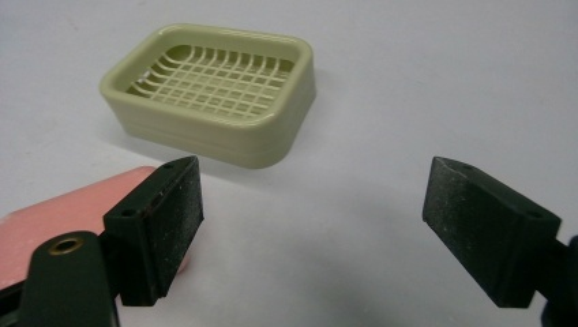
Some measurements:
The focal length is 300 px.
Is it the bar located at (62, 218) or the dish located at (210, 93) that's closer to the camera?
The bar is the nearer one.
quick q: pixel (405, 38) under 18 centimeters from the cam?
no
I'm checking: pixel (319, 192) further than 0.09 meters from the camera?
yes
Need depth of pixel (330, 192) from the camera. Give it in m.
Estimated at 0.158 meters.
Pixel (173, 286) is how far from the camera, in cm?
Depth: 13.6 centimeters.
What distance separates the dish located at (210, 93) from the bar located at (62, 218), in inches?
About 4.2 inches, straight-line.
